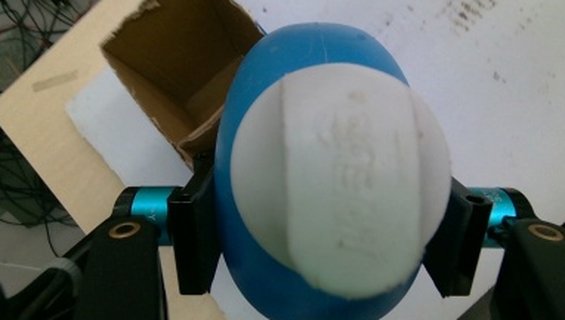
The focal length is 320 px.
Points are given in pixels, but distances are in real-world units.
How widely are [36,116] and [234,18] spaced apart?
1.106ft

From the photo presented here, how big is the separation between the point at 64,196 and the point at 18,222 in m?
0.982

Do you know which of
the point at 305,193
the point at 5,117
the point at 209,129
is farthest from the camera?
the point at 5,117

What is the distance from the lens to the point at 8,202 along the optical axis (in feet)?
3.641

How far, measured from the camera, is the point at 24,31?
1.234 m

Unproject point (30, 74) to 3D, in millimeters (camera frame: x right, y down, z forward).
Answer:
(-343, -116, 438)

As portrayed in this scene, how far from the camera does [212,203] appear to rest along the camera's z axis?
8.8 centimetres

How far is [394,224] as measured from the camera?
0.059 meters

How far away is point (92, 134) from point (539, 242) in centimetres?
45.4

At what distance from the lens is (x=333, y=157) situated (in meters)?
0.060

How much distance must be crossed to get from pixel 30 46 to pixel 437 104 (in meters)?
1.475

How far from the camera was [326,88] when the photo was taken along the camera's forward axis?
66mm

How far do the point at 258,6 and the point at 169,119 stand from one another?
0.709ft

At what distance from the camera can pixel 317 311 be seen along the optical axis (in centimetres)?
8.5

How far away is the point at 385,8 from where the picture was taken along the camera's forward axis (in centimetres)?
38.3

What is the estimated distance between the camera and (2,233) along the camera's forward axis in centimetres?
113.6

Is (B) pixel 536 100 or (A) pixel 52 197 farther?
(A) pixel 52 197

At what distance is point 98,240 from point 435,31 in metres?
0.413

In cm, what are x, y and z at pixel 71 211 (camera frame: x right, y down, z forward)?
(-27.2, 6.6, 41.4)

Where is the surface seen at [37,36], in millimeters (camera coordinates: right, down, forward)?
(-934, -472, 1229)

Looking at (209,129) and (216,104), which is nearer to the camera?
(209,129)

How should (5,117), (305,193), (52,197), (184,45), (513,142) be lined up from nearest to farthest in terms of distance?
(305,193) → (184,45) → (513,142) → (5,117) → (52,197)

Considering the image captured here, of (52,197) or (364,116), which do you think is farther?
(52,197)
